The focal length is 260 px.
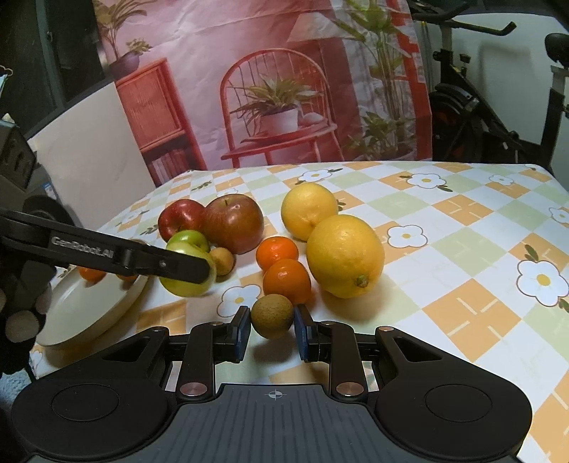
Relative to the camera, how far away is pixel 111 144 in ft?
3.443

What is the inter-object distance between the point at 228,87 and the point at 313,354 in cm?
94.5

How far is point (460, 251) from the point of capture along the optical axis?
0.189 m

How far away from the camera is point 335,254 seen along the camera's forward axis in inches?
6.49

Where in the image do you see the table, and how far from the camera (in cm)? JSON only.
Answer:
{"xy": [462, 221], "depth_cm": 22.0}

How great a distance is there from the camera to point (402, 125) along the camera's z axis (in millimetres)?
978

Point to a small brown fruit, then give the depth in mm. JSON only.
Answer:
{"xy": [272, 316], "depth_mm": 136}

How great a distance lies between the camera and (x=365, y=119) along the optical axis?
950mm

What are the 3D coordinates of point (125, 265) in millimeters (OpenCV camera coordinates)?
(-78, 9, 125)

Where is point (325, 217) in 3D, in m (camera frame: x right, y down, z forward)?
(0.048, -0.029, 0.236)

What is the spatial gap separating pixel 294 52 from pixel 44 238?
0.995m

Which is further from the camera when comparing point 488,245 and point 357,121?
point 357,121

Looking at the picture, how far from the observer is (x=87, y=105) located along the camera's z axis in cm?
91.8

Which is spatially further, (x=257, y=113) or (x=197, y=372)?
(x=257, y=113)

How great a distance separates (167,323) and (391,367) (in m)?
0.203

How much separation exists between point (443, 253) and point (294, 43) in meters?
0.932

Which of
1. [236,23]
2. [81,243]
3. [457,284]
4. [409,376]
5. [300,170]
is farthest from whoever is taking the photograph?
[236,23]

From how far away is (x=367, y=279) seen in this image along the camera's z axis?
15.7 cm

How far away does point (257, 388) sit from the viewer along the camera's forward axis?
60 mm
